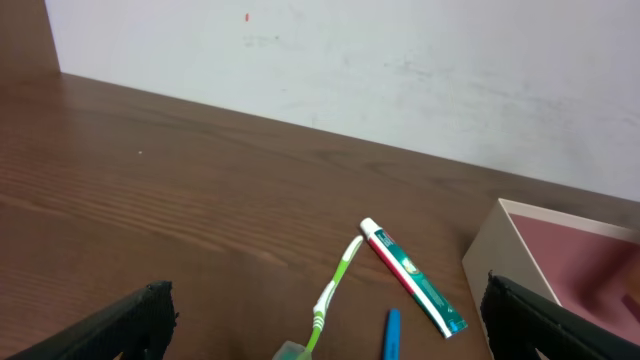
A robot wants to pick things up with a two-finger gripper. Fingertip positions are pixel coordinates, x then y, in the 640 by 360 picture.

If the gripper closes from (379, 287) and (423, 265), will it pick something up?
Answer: Yes

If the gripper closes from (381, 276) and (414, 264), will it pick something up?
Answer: Yes

